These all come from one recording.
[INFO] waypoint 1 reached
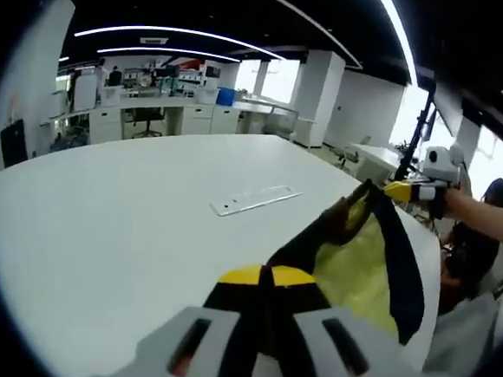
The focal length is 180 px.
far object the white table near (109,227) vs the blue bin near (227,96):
the blue bin
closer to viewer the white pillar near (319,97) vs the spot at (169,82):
the white pillar near (319,97)
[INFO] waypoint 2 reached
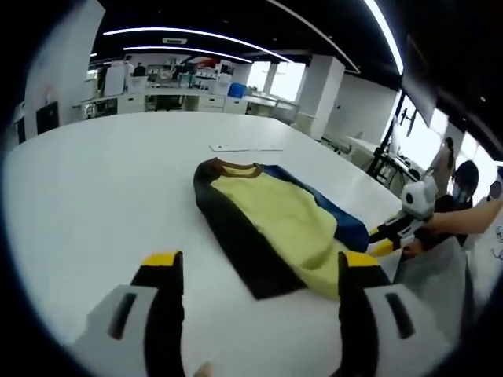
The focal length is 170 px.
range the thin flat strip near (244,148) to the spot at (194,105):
2149 millimeters
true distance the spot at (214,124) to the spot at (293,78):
5917 millimeters
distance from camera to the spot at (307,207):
336 millimeters
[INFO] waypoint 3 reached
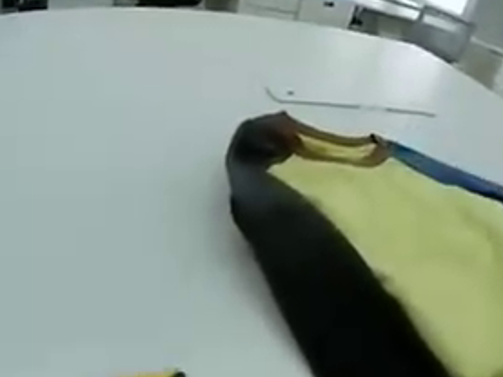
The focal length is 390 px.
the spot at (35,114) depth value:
388 millimeters
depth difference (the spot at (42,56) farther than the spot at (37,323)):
356 millimeters
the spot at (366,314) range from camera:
199 millimeters
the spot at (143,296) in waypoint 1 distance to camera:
203 millimeters
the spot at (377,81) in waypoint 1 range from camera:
3410 millimeters
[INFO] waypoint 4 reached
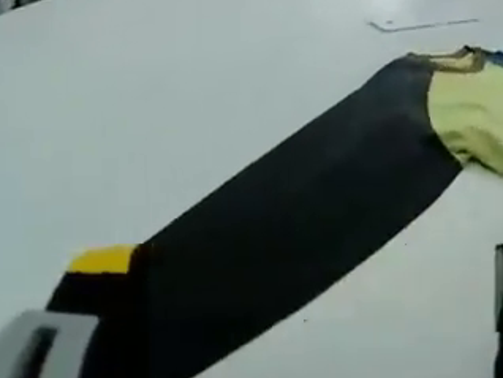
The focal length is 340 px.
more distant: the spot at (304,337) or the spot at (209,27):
the spot at (209,27)
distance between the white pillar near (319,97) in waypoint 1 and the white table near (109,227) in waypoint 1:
4560 millimeters
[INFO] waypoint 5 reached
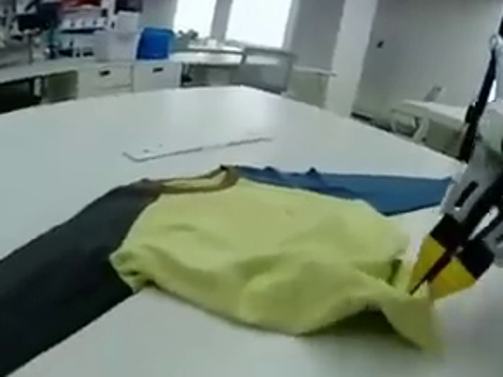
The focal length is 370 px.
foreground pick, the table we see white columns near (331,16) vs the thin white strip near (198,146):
the thin white strip
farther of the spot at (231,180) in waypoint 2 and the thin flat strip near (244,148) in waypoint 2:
the thin flat strip near (244,148) in waypoint 2
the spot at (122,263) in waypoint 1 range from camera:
237 millimeters
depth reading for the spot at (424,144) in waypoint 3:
478 millimeters
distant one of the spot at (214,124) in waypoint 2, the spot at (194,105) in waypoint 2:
the spot at (194,105) in waypoint 2
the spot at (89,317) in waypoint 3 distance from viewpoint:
203 millimeters
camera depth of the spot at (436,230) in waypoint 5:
261 millimeters
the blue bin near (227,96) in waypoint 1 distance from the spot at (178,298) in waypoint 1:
2641 millimeters
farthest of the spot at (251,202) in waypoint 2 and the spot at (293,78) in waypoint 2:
the spot at (293,78) in waypoint 2
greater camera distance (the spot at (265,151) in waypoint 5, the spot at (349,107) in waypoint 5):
the spot at (349,107) in waypoint 5
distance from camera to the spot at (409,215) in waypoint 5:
480 millimeters
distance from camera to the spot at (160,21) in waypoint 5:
7356 millimeters
